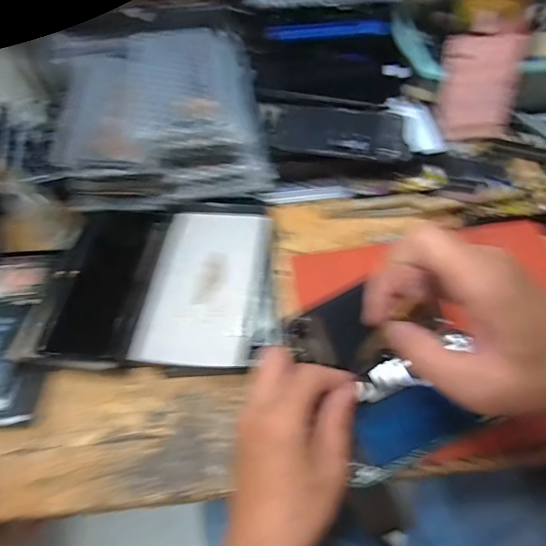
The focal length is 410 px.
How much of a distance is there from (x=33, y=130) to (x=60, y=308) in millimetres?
263

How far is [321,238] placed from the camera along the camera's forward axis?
0.426 metres

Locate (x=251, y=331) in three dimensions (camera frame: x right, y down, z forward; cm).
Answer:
(-1.8, 5.0, 35.3)

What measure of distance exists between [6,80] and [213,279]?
402mm

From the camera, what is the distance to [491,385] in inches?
8.13

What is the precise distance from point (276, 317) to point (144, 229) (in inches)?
6.54

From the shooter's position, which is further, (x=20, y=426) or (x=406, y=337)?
(x=20, y=426)

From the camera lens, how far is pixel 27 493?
12.01 inches

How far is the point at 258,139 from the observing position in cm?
41.0

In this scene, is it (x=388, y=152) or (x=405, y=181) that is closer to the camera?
(x=388, y=152)

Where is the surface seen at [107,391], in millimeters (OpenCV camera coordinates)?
(-142, 102, 352)

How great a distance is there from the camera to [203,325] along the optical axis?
35.2 centimetres

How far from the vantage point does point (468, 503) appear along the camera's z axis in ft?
1.388

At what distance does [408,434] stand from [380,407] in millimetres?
27

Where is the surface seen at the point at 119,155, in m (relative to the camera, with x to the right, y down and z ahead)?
(-0.143, -0.109, 0.382)

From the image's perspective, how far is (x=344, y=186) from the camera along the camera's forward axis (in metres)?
0.450

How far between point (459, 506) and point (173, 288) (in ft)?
1.231

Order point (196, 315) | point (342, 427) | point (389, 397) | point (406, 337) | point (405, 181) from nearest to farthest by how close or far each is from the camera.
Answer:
point (406, 337) → point (342, 427) → point (389, 397) → point (196, 315) → point (405, 181)

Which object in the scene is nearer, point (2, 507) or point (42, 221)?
point (2, 507)

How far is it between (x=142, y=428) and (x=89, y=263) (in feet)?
0.550

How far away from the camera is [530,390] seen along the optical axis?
20.2 cm

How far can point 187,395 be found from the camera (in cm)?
34.6

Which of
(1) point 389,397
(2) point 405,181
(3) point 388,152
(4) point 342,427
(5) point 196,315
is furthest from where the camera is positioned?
(2) point 405,181
